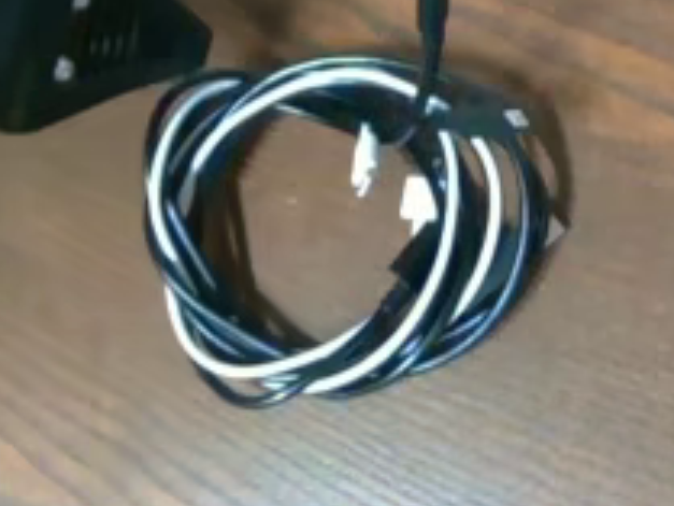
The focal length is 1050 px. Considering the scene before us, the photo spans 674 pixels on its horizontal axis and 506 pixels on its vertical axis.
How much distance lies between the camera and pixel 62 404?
38.8 cm

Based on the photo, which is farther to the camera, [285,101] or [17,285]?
[17,285]

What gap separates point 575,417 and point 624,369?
0.020 m

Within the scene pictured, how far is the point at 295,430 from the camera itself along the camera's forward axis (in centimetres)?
35.3

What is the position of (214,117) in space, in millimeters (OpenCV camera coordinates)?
(-42, -47, 359)

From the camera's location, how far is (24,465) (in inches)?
15.35

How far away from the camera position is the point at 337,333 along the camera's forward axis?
0.353m

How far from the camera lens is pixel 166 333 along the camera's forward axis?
37.8cm

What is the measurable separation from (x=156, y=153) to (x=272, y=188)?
0.043 m

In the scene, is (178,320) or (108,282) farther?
(108,282)

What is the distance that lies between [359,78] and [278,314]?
0.085 metres

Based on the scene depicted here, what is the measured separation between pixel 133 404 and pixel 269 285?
65mm

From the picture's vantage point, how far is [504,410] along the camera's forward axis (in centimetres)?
32.8

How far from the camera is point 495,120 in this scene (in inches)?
12.66

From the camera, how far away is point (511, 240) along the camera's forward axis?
32.3cm

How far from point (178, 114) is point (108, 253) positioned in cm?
6.6

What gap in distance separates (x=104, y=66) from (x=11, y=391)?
0.145 m

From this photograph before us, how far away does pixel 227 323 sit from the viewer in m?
0.349

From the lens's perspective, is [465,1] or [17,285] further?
[17,285]

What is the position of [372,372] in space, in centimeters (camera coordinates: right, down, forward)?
(1.1, 3.6, 32.9)

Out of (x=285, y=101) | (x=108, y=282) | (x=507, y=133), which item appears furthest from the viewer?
(x=108, y=282)

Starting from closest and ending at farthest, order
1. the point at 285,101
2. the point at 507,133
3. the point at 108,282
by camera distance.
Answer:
the point at 507,133
the point at 285,101
the point at 108,282

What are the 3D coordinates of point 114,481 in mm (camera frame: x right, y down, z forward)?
(-77, 79, 374)
